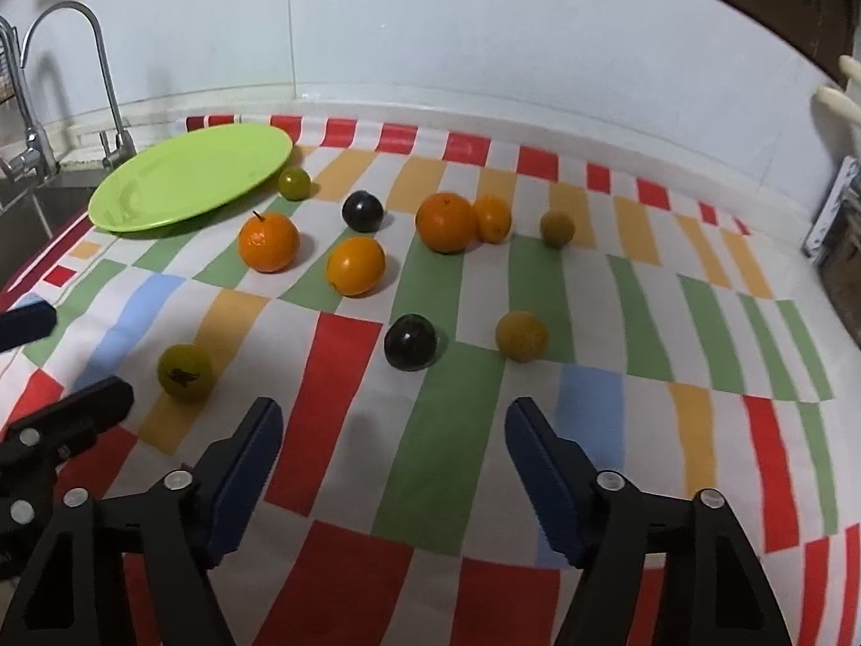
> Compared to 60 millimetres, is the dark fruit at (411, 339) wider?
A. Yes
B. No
B. No
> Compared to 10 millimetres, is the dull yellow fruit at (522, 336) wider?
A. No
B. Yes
B. Yes
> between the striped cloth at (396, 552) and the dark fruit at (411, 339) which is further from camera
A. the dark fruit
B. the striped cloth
A. the dark fruit
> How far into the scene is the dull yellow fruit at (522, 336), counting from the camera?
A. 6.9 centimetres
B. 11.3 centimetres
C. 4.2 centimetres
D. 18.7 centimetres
D. 18.7 centimetres
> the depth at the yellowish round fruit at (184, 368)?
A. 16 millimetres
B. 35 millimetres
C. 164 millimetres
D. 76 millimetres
C. 164 millimetres
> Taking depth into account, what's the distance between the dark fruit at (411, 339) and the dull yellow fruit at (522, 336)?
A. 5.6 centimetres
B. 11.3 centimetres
A. 5.6 centimetres
